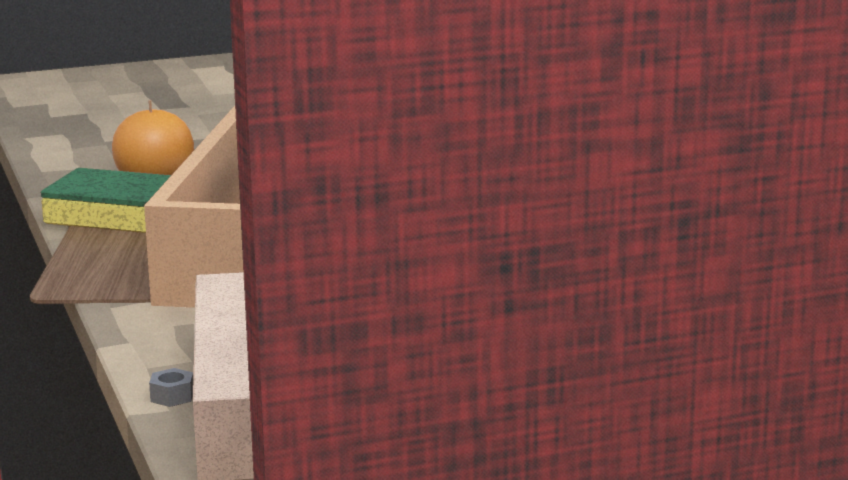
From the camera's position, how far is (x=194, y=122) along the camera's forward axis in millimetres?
1711

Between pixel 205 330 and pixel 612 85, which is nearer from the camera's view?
pixel 612 85

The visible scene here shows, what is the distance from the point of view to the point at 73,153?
162.1 cm

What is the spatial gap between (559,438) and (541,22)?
0.175 metres

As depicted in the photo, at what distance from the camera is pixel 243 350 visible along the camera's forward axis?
3.490 feet

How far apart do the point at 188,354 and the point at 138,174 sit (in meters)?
0.310

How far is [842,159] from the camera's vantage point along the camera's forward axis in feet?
2.412

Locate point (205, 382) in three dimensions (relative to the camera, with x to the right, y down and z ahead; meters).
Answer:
(-0.125, 0.081, 1.021)

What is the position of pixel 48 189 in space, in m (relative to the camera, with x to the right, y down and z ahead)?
(-0.300, -0.040, 1.425)

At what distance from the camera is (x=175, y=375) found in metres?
1.129

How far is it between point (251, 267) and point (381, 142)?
2.66 inches

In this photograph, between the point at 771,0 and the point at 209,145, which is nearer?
the point at 771,0

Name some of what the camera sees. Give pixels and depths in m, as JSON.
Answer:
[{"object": "sponge", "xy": [100, 199], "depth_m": 1.408}]

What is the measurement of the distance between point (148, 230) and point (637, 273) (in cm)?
60.1

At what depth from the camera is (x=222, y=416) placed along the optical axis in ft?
3.294

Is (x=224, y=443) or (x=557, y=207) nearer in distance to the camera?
(x=557, y=207)

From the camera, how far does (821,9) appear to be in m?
0.709

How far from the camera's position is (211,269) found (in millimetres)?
1255
